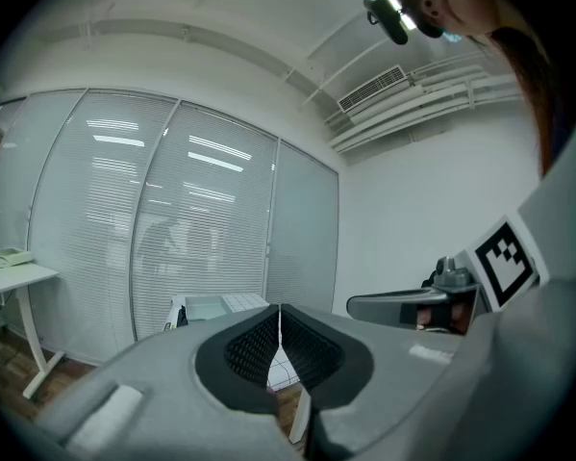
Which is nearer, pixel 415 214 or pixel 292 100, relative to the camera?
pixel 415 214

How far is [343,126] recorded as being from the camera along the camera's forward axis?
6.323ft

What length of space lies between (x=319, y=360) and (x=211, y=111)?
1685 millimetres

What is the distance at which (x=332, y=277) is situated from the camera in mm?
1716

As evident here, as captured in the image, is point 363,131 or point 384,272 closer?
point 384,272

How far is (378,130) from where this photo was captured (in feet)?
4.642

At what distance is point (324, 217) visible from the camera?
1714 mm

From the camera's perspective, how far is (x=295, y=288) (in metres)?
1.385

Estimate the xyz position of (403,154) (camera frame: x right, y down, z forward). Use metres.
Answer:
(1.419, -0.937, 1.407)

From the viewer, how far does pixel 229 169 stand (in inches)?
44.02

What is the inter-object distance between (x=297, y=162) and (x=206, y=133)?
3.187ft

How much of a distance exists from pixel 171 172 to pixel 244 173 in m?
0.591

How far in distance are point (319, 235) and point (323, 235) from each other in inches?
2.68

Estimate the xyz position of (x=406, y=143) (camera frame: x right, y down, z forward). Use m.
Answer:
(1.494, -1.095, 1.389)

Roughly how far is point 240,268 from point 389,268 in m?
1.496

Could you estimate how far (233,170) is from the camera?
1139 mm

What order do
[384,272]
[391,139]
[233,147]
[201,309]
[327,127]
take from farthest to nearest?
[327,127] → [391,139] → [384,272] → [233,147] → [201,309]

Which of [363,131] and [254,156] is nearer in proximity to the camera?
[254,156]

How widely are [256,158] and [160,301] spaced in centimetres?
142.1

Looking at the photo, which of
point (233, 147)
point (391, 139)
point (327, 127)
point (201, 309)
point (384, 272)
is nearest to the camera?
point (201, 309)

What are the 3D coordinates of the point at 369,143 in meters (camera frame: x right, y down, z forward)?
(1.207, -1.277, 1.810)

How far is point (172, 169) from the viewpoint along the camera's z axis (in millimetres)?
864

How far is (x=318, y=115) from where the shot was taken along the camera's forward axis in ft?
6.301
